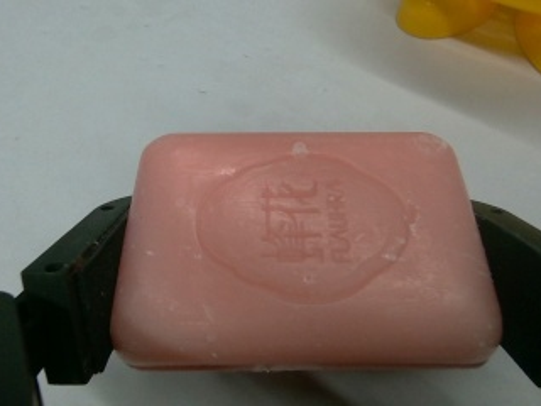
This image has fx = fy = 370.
1. length the pink soap bar please
(a) 7.1 cm
(b) 4.2 cm
(c) 2.5 cm
(a) 7.1 cm
2. How far should the jaws open to grab the pink soap bar?
(a) 2.7 cm
(b) 8.5 cm
(c) 4.8 cm
(d) 15.0 cm
(c) 4.8 cm
3. For this image, determine the depth of the pink soap bar.
(a) 11.9 cm
(b) 7.0 cm
(b) 7.0 cm
